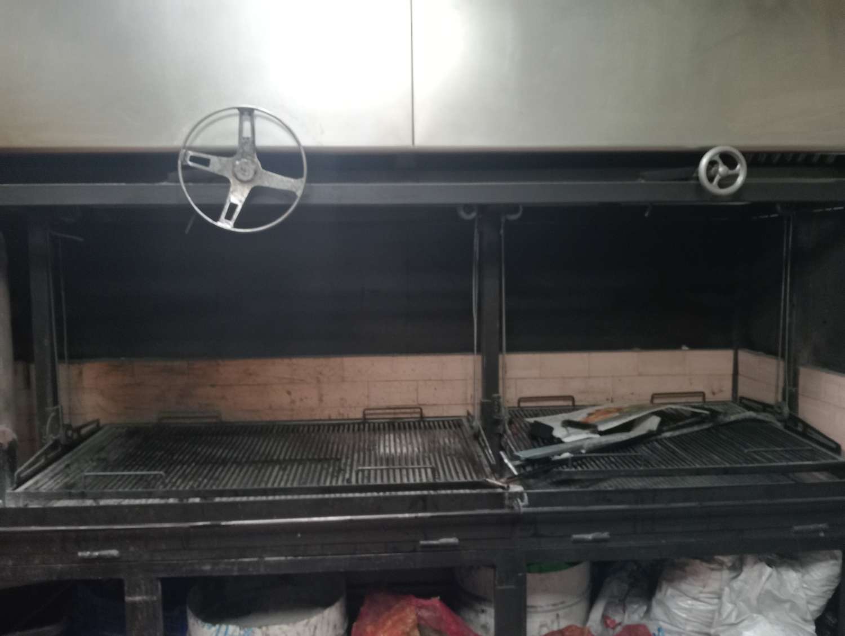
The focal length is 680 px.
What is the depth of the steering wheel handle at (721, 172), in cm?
257.0
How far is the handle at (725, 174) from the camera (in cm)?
257.0
